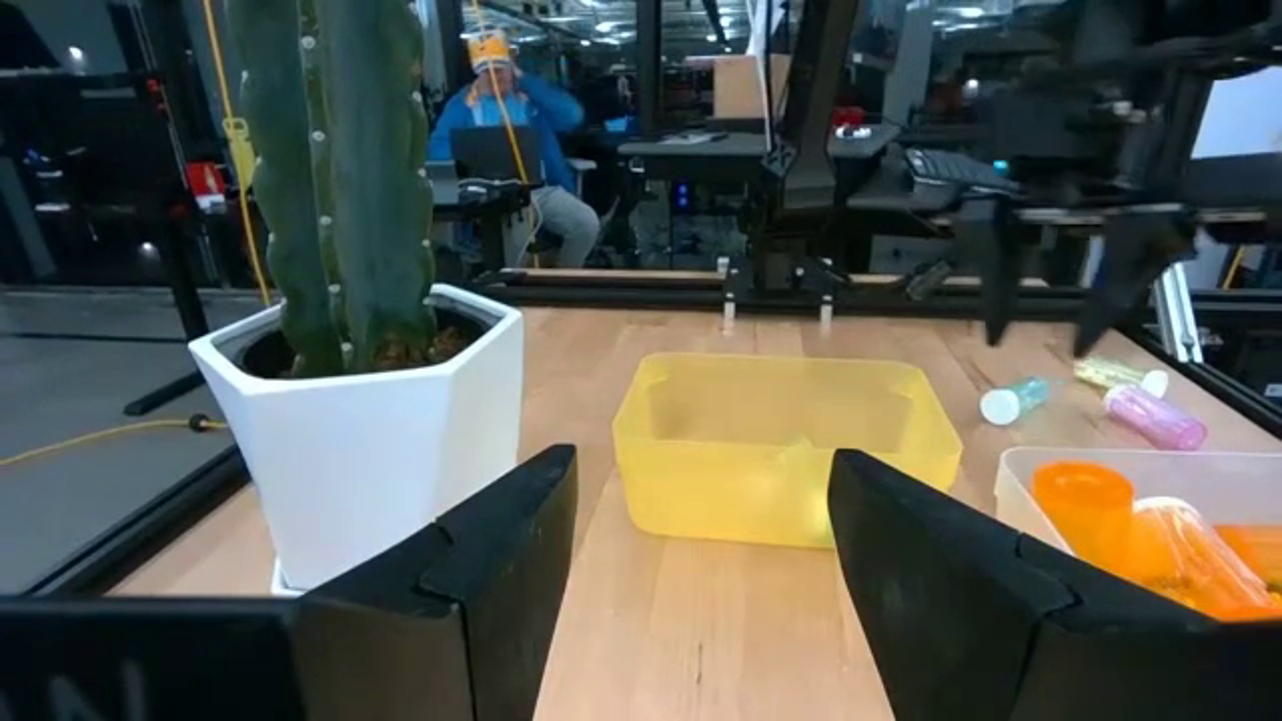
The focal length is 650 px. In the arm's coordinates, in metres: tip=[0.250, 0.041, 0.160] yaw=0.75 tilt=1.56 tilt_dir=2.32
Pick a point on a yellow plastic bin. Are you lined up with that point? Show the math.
Yellow plastic bin: at (732, 421)
Where the gripper would land if lowered straight down: below the image
Offset right in the image ≈ 0.050 m
Offset up in the image ≈ 0.334 m
Image right, in the arm's axes = (cos(yaw), sin(yaw)) = (cos(0.75), sin(0.75)) = (0.732, 0.682)
Image up, in the arm's axes = (-sin(yaw), cos(yaw)) = (-0.682, 0.732)
Move = offset right × image right + offset up × image up = 0.050 × (0.732, 0.682) + 0.334 × (-0.682, 0.732) = (-0.191, 0.279) m
Target = tip + move = (0.250, 0.041) + (-0.191, 0.279) = (0.059, 0.320) m
Distance to move = √((-0.191)² + 0.279²) = 0.338 m
Lined up (within 0.02 m)? 0.338 ≥ 0.02, so no
